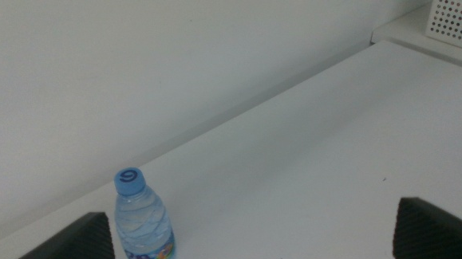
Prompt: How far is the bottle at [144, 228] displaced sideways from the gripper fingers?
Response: Left by 11.3 cm.

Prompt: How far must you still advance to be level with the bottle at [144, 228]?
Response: Around 25.8 cm.

